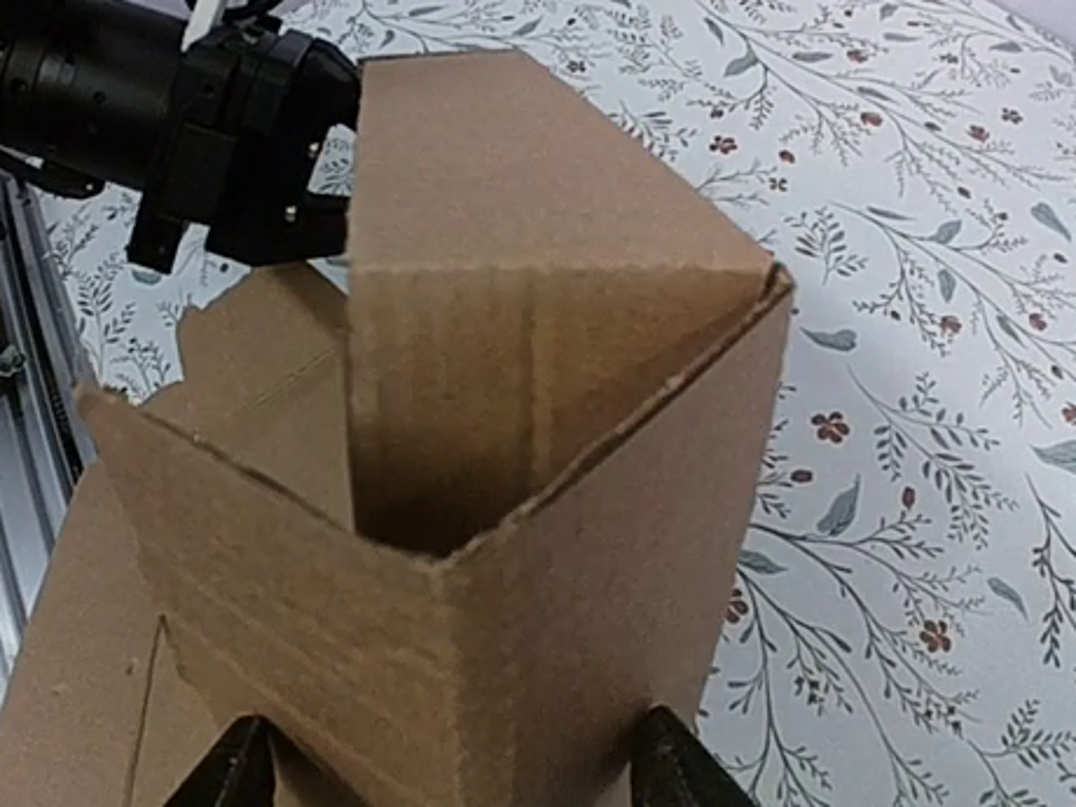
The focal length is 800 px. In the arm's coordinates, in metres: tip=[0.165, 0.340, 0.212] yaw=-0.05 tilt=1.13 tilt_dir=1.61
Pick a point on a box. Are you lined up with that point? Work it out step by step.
Box: pixel (433, 508)
Where the gripper would land if it went straight down: (450, 750)
Gap right in the image ≈ 0.004 m
Gap up in the image ≈ 0.021 m
Image right, in the arm's axes = (cos(yaw), sin(yaw)) = (cos(-0.05), sin(-0.05)) = (0.999, -0.050)
Image up, in the arm's axes = (-sin(yaw), cos(yaw)) = (0.050, 0.999)
Move = gap right × image right + gap up × image up = 0.004 × (0.999, -0.050) + 0.021 × (0.050, 0.999) = (0.005, 0.021) m
New position = tip + move = (0.165, 0.340) + (0.005, 0.021) = (0.170, 0.361) m
Distance to move = √(0.005² + 0.021²) = 0.022 m
Lined up (within 0.02 m)? 0.022 ≥ 0.02, so no
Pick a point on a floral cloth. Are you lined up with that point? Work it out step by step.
Floral cloth: pixel (943, 693)
Where the gripper would land if it went straight down: (450, 750)
Gap right in the image ≈ 0.153 m
Gap up in the image ≈ 0.029 m
Image right, in the arm's axes = (cos(yaw), sin(yaw)) = (cos(-0.05), sin(-0.05)) = (0.999, -0.050)
Image up, in the arm's axes = (-sin(yaw), cos(yaw)) = (0.050, 0.999)
Move = gap right × image right + gap up × image up = 0.153 × (0.999, -0.050) + 0.029 × (0.050, 0.999) = (0.154, 0.021) m
New position = tip + move = (0.165, 0.340) + (0.154, 0.021) = (0.319, 0.361) m
Distance to move = √(0.154² + 0.021²) = 0.155 m
Lined up (within 0.02 m)? 0.155 ≥ 0.02, so no
